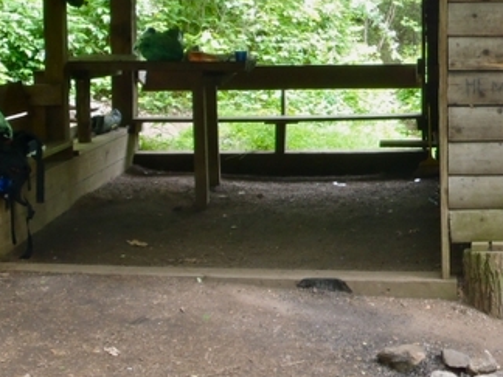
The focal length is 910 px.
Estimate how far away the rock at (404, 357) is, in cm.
482.0
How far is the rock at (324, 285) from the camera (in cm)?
592.2
